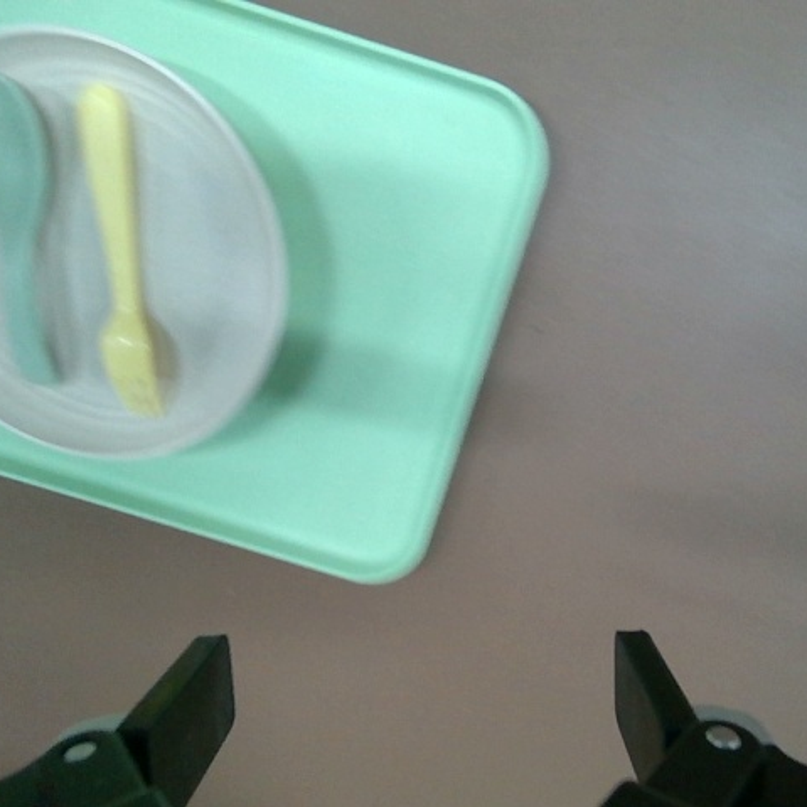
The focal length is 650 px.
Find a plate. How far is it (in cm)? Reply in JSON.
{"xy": [214, 265], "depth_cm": 32.1}
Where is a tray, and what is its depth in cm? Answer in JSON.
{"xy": [401, 160], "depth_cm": 30.0}
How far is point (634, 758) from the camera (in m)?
0.134
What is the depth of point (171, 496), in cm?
36.6
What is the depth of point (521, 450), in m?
0.343
